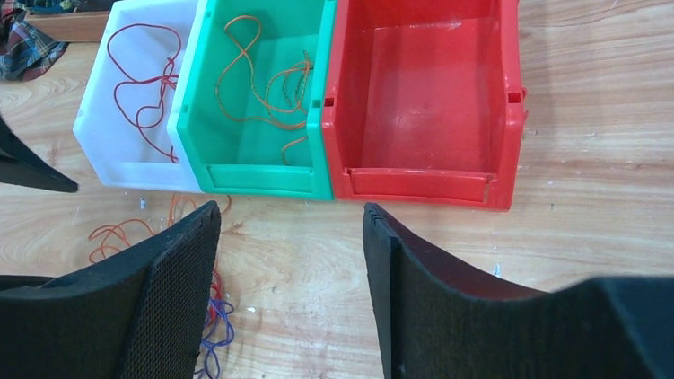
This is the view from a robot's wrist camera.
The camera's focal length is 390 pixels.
The left-right offset of the white plastic bin at column 130, row 166 with respect to the end effector is 6.3in to the left.
Relative to the jaws, the side-to-side position of the glossy red bin at column 424, row 118 is 3.9in to the right.
Laterally, the green plastic bin at column 233, row 148 lies away from the gripper tips by 2.5in to the left.
To be level with the white plastic bin at column 130, row 166, the gripper must still advance 5.8in.
